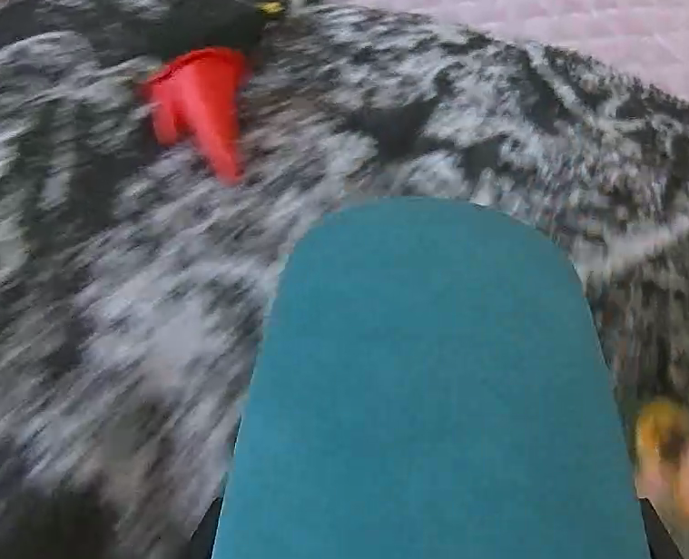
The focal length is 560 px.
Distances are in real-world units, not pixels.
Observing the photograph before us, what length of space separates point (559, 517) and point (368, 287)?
5.7 cm

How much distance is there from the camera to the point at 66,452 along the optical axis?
0.141m

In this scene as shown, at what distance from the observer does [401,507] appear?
0.272 feet

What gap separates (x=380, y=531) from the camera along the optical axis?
0.263 ft

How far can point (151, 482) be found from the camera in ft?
0.455

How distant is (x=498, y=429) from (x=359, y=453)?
0.023m

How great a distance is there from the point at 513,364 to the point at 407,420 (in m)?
0.023

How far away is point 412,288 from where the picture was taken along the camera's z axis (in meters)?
0.116

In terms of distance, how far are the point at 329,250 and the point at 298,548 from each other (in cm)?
6.5

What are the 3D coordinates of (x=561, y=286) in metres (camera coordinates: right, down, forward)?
(0.045, 0.001, 0.119)

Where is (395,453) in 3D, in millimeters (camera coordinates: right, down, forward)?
(8, 27, 90)

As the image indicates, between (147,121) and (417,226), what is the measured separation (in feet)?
0.418

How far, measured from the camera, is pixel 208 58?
0.208m

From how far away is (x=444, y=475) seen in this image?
8.6cm

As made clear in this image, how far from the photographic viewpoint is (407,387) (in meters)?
0.099

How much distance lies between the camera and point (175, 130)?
0.663ft

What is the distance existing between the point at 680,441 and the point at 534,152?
0.358 feet

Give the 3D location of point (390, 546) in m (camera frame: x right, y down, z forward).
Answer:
(0.006, 0.037, 0.078)
